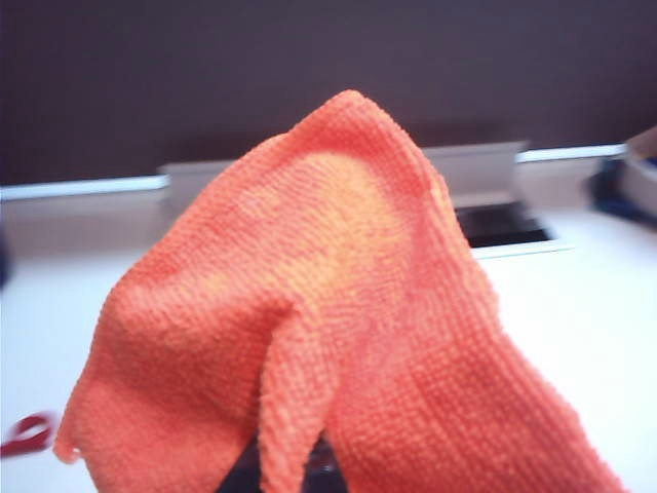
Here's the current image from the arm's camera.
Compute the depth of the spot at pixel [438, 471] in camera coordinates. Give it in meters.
Depth: 0.096 meters.
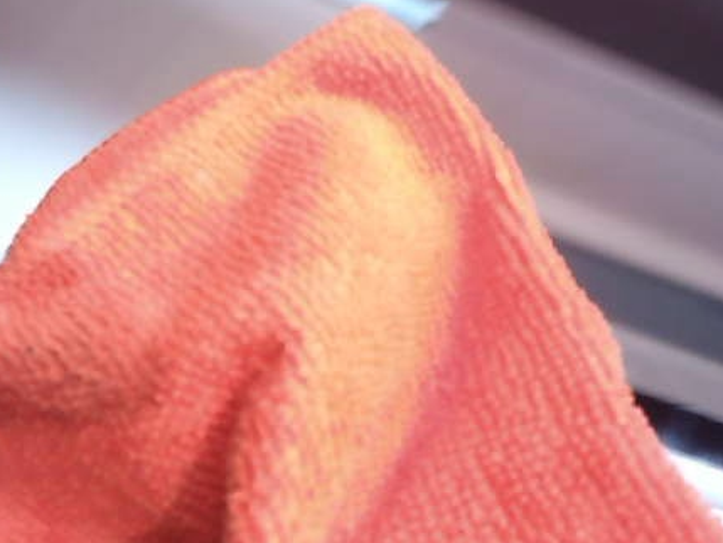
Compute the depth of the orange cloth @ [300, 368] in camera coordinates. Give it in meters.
Depth: 0.101 meters.
